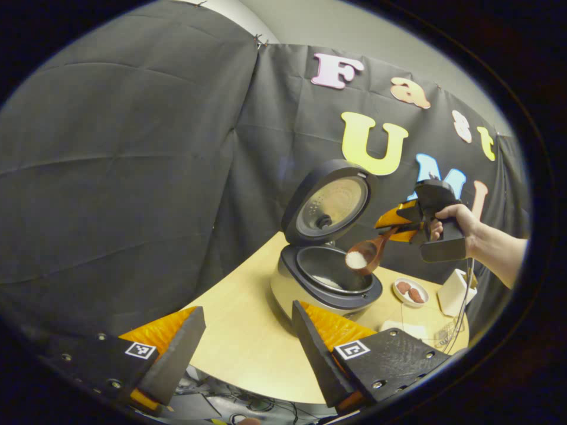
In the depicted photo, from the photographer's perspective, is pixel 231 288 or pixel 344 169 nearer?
pixel 344 169

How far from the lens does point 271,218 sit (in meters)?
1.014

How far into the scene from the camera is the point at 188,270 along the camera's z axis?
853 mm

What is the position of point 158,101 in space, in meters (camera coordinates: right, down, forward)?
(-0.431, -0.480, 0.467)

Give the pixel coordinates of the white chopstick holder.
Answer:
(451, 291)

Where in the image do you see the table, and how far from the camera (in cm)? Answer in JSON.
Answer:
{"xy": [248, 348], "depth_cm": 30.1}

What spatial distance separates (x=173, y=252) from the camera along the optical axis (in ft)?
2.455

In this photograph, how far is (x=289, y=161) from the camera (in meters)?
0.934

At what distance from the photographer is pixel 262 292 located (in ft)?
1.657

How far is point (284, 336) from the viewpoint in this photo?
0.360m

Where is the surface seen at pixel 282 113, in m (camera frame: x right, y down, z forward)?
(0.019, -0.598, 0.876)

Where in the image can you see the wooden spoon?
(362, 256)

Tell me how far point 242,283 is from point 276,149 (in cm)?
72.7

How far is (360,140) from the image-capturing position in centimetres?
82.2

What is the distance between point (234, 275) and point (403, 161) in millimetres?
962

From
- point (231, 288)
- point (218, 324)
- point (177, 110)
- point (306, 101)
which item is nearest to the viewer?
point (218, 324)

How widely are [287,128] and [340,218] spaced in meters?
0.634

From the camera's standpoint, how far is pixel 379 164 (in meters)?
0.818

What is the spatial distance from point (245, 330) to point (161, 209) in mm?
601

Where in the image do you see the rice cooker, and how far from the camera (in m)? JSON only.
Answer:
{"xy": [309, 295], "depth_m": 0.352}

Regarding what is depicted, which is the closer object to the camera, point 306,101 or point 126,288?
point 126,288
